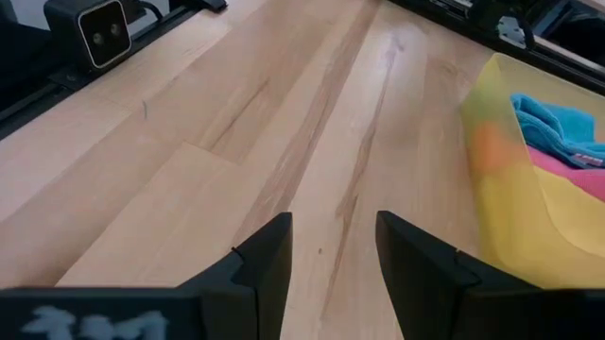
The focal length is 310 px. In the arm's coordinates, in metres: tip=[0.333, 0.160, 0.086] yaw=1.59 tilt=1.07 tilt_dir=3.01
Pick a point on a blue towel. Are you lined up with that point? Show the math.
Blue towel: at (558, 120)
Going straight down, the gripper lands at: (279, 304)
Gap right in the picture ≈ 0.294 m
Gap up in the picture ≈ 0.204 m
Picture right, in the arm's axes = (cos(yaw), sin(yaw)) = (cos(1.59), sin(1.59)) = (-0.019, 1.000)
Picture up, in the arm's axes = (-sin(yaw), cos(yaw)) = (-1.000, -0.019)
Move = gap right × picture right + gap up × picture up = 0.294 × (-0.019, 1.000) + 0.204 × (-1.000, -0.019) = (-0.210, 0.290) m
New position = tip + move = (0.333, 0.160) + (-0.210, 0.290) = (0.123, 0.450) m
Length of the move = √((-0.210)² + 0.290²) = 0.358 m
Lined up (within 0.02 m)? 0.358 ≥ 0.02, so no
